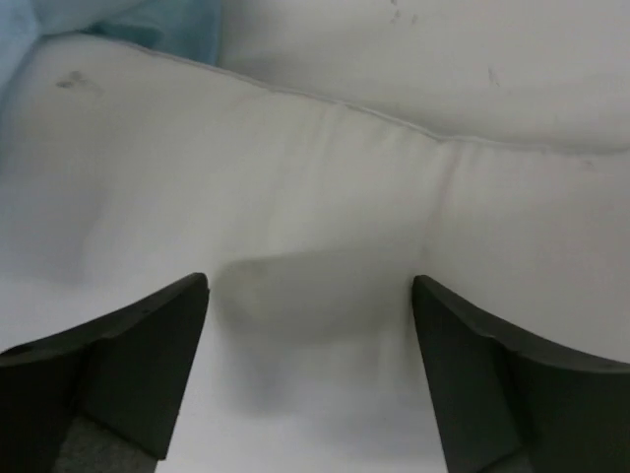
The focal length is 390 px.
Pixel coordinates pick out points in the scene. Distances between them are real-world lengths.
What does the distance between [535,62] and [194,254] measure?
26.8 cm

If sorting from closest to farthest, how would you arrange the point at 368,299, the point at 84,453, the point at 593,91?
the point at 84,453, the point at 368,299, the point at 593,91

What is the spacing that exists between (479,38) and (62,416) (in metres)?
0.319

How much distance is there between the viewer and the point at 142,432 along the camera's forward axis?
0.098 m

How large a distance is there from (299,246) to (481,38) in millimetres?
231

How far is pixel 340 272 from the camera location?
0.498 ft

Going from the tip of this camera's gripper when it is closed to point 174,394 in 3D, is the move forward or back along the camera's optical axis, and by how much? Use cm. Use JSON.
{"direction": "back", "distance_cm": 3.0}

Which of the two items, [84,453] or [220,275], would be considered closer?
[84,453]

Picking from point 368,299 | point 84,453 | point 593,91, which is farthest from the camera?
point 593,91

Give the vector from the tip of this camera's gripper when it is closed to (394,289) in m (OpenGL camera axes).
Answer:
(0.033, -0.002, -0.001)

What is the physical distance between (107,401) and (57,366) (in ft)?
0.065

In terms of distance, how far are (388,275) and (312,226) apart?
0.036 meters

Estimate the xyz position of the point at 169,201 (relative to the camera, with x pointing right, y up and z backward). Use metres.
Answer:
(-0.065, 0.014, -0.163)

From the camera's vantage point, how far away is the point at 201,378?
0.153 meters

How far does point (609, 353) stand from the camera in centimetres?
15.4

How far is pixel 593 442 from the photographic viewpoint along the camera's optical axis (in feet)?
0.180

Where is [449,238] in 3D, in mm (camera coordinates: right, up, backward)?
(50, -2, -155)

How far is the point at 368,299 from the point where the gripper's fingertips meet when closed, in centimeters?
2.4

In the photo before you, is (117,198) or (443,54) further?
(443,54)

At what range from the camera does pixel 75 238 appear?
6.44 inches

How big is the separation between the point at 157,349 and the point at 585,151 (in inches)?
11.74

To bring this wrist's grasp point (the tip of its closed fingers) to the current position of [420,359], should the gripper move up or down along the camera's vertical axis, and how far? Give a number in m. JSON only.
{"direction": "down", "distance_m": 0.028}

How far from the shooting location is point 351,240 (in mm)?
154

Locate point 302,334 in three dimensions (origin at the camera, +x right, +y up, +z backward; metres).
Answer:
(-0.008, -0.040, -0.154)

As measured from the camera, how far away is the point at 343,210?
157mm

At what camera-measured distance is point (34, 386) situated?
62mm

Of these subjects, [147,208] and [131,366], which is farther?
[147,208]
